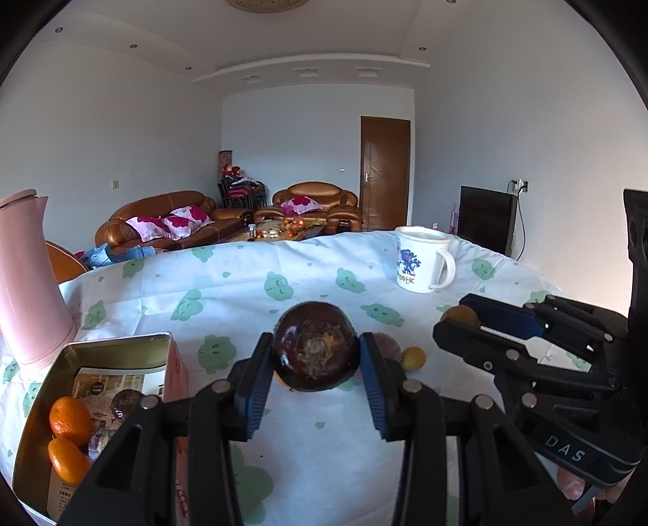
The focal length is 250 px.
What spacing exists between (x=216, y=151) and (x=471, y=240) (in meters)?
4.277

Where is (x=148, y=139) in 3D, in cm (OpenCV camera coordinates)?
(-215.9, -175.6, 225.6)

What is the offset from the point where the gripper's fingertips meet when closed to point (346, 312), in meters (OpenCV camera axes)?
(0.041, 0.013, 0.204)

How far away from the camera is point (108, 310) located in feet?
0.939

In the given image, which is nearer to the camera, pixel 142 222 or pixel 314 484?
pixel 314 484

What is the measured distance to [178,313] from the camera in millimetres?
318

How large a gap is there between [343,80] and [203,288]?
177.72 inches

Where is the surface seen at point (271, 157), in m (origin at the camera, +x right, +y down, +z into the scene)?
(-0.817, -2.118, 3.985)

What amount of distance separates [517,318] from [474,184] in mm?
2414

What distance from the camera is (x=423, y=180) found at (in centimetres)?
339.1

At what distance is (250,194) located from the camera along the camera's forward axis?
374.2 centimetres

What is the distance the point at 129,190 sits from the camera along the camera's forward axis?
2.153 metres

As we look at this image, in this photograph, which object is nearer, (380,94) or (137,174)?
(137,174)

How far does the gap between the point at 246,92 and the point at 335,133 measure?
1942 mm

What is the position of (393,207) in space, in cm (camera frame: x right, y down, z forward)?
(134.5, -121.4, 408.8)

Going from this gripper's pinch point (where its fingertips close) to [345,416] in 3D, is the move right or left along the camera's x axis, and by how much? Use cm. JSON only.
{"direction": "right", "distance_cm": 2.3}

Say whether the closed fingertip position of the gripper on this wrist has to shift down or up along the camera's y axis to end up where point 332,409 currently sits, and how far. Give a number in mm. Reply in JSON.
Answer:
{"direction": "down", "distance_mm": 77}

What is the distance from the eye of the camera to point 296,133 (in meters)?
3.782

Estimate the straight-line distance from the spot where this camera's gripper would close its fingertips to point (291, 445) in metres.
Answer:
0.095

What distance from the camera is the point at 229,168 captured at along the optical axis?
3855 millimetres

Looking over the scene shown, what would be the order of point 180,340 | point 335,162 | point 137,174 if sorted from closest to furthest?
point 180,340
point 137,174
point 335,162

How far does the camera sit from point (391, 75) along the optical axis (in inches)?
112.69

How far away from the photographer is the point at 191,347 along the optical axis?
0.254 meters

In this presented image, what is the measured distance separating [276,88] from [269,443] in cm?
492.4

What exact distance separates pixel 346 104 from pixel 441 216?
2.547m

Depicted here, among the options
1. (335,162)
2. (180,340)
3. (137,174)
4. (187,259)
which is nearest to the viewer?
(180,340)

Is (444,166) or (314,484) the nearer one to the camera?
(314,484)
